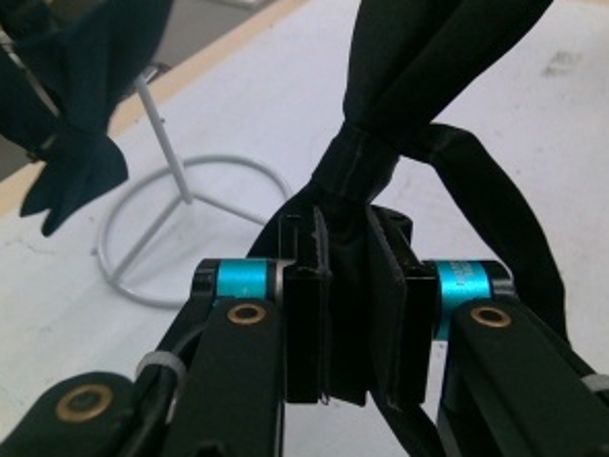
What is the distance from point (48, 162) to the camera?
0.175m

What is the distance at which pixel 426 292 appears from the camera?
0.241 feet

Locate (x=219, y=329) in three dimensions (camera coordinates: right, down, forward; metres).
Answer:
(-0.012, 0.015, 0.065)

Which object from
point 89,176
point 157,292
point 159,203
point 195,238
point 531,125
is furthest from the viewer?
point 531,125

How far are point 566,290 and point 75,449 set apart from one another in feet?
0.884

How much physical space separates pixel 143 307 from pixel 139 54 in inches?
6.52

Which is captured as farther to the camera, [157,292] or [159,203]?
[159,203]

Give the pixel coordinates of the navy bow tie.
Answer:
[71,108]

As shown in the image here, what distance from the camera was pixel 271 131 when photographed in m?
0.373

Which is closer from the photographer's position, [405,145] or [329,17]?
[405,145]

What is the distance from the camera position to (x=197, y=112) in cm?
39.9

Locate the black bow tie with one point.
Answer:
(422, 54)

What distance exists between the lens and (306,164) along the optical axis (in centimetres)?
34.3

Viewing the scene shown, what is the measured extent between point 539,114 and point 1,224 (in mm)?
424

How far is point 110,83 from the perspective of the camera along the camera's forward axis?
0.147m

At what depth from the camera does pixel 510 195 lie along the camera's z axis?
0.089 meters

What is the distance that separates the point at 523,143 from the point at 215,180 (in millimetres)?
234

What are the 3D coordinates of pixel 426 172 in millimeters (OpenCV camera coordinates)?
(89, -41, 327)

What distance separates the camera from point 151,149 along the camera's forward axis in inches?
14.50
